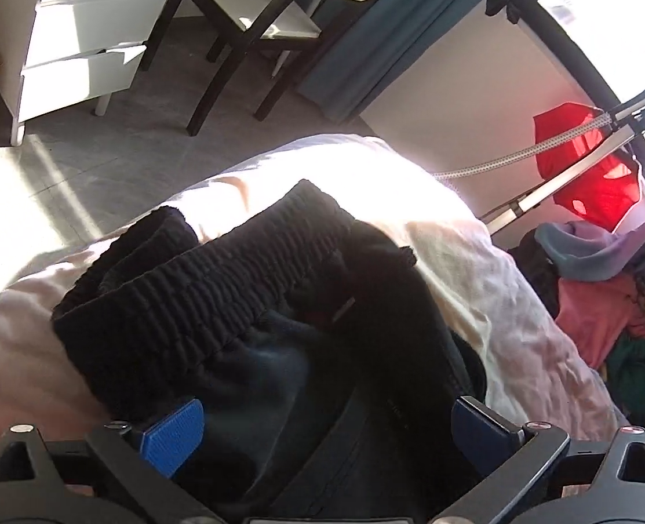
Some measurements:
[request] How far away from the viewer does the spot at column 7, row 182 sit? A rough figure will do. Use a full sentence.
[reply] The camera is separated from the spot at column 7, row 182 by 878mm.
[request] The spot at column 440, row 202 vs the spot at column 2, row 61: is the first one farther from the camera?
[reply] No
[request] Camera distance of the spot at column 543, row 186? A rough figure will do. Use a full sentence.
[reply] Measured from the camera, the spot at column 543, row 186 is 1045mm away.
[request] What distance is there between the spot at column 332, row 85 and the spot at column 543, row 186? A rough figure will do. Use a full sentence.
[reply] From the spot at column 332, row 85 to the spot at column 543, row 186 it is 994mm.
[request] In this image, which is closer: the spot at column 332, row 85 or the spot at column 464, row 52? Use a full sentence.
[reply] Between the spot at column 464, row 52 and the spot at column 332, row 85, the nearer to the camera turns out to be the spot at column 464, row 52.
